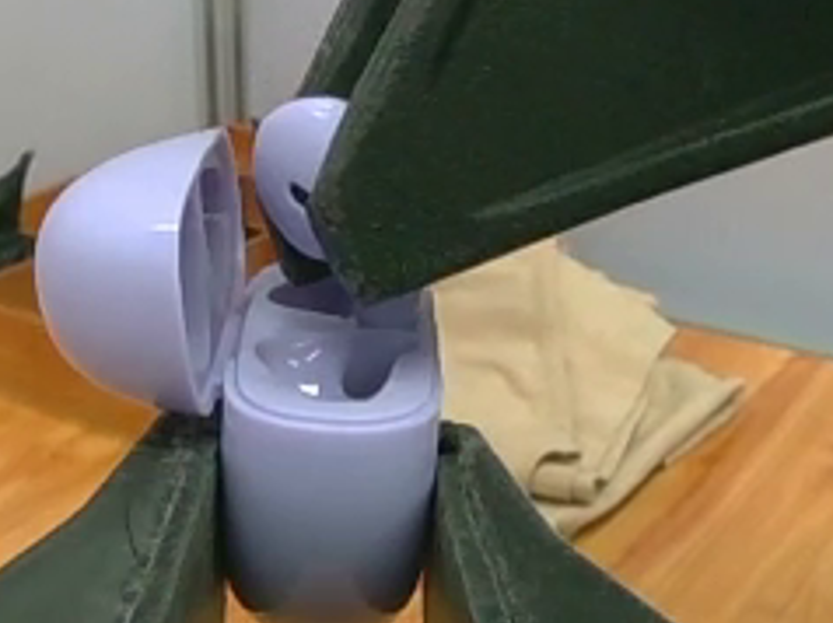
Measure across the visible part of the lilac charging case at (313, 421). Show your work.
True size ≈ 4.6 cm
Opposite edges: (124, 160), (420, 568)
Size in the image = √((420 - 124)² + (568 - 160)²) = 504 px
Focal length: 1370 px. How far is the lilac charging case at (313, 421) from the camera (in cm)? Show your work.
Distance from the camera = focal length · true size / size in the image = 1370 · 4.6 / 504 = 12.5 cm
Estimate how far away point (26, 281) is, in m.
0.758
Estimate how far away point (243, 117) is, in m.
1.054
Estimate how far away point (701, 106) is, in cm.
12.8
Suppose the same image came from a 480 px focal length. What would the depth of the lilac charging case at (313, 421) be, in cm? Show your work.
Distance from the camera = focal length · true size / size in the image = 480 · 4.6 / 504 = 4.4 cm
